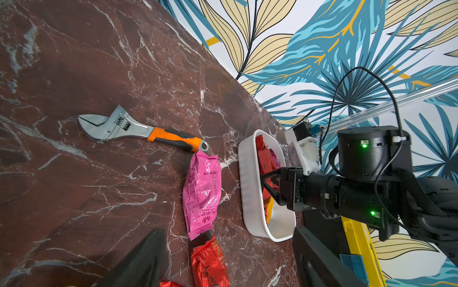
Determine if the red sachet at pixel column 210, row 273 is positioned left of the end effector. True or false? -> True.
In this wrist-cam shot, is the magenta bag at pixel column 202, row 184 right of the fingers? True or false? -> False.
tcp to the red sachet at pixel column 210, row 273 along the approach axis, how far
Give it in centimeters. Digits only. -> 7.4
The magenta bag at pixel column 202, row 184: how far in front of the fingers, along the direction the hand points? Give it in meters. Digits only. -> 0.146
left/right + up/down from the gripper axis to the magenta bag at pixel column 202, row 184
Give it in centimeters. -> left: 4.2, then down: 9.0
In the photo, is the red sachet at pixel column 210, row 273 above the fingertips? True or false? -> False.
